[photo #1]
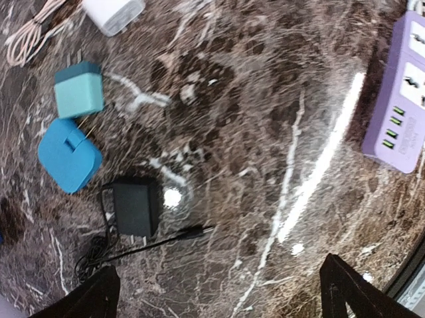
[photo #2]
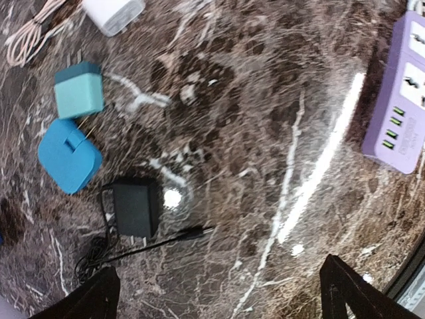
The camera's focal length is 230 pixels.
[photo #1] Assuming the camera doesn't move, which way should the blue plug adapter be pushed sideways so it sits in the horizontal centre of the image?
right
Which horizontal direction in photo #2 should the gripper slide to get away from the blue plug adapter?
right
